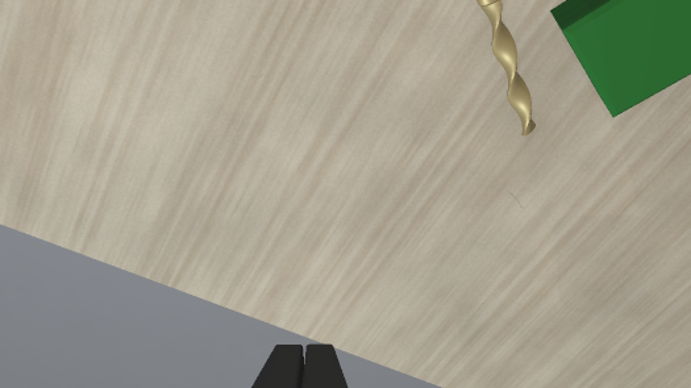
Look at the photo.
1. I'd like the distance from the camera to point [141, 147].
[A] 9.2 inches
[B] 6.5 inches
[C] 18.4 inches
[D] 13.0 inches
A
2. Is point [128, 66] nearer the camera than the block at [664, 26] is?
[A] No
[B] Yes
A
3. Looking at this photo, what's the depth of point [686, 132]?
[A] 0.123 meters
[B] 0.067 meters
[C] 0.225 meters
C
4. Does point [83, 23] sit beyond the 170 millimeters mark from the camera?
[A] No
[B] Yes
B
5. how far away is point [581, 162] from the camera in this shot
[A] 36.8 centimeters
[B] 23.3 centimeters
B
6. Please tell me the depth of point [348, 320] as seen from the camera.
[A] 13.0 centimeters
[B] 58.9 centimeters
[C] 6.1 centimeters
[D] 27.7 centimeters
D
